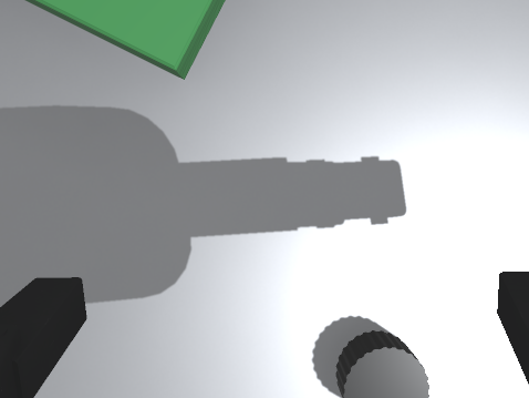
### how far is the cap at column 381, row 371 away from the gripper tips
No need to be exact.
0.05 metres away.

